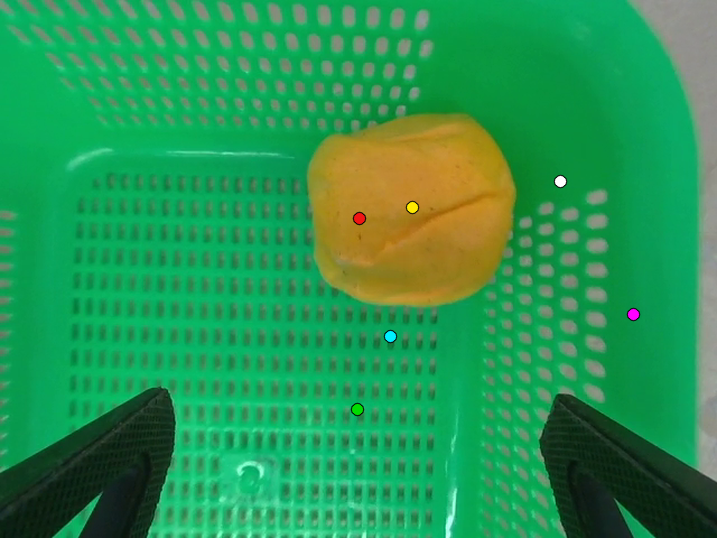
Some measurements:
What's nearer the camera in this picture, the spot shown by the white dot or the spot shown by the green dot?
spot shown by the white dot
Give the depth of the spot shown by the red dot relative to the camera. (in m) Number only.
0.140
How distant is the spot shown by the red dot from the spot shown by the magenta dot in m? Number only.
0.082
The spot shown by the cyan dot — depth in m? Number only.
0.206
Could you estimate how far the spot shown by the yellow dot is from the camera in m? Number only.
0.137
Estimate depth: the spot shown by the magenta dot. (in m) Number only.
0.118
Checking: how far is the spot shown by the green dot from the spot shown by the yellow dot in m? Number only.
0.109
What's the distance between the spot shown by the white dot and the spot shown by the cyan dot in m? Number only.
0.100
